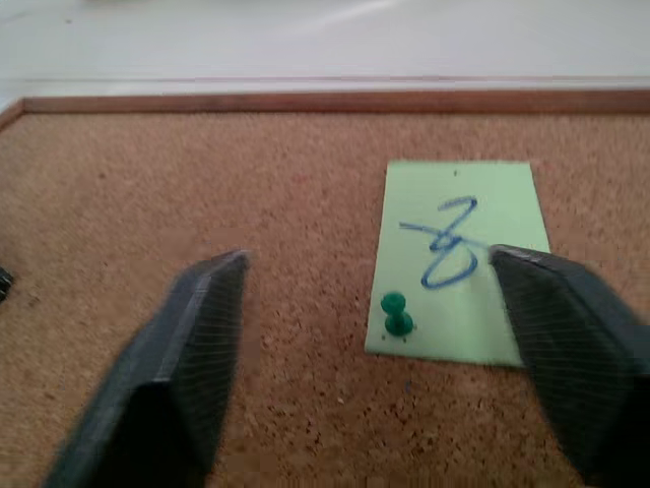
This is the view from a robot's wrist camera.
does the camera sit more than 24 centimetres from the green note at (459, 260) No.
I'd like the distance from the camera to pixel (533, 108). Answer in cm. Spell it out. Eighteen centimetres.
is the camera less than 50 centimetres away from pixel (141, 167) Yes.
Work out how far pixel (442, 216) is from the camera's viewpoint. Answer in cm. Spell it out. Fifteen centimetres.
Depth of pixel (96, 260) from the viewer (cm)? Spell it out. Sixteen centimetres.
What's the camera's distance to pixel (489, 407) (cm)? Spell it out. Ten centimetres.
